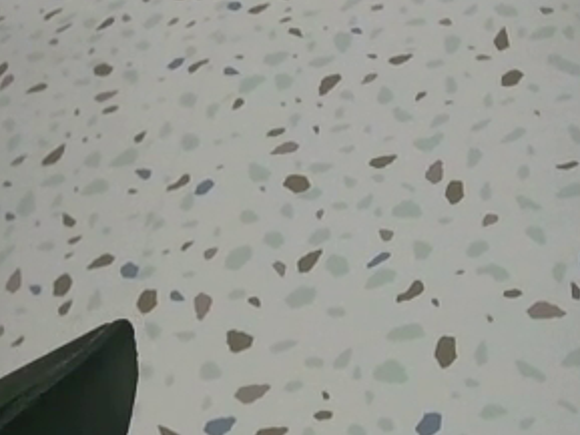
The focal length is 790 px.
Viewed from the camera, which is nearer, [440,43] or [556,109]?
[556,109]

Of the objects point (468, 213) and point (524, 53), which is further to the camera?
point (524, 53)

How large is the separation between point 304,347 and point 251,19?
1.128ft

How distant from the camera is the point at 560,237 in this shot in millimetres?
465

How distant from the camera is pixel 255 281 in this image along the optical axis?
20.18 inches

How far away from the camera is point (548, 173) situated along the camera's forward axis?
49.8 cm

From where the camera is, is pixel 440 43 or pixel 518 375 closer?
pixel 518 375

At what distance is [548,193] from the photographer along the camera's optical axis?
1.604ft

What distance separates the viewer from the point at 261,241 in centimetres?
53.3

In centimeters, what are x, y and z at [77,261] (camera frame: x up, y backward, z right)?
(-3.1, -57.0, -14.8)

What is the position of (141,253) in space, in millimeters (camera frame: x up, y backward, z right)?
(-25, -558, -101)

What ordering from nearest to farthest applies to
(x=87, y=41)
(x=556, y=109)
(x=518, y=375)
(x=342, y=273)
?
(x=518, y=375) < (x=342, y=273) < (x=556, y=109) < (x=87, y=41)

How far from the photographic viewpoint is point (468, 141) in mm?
537

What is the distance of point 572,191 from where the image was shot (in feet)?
1.59

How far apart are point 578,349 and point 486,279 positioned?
7.1cm

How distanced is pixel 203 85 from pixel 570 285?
0.35m

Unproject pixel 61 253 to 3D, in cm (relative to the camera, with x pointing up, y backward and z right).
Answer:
(-2.6, -58.1, -16.2)

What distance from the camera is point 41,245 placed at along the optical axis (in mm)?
592

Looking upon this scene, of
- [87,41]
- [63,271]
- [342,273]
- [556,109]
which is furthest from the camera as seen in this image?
[87,41]

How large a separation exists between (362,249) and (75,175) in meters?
0.25

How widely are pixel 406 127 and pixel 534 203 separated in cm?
11.7

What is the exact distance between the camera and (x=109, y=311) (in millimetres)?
532

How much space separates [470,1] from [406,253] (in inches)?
9.97
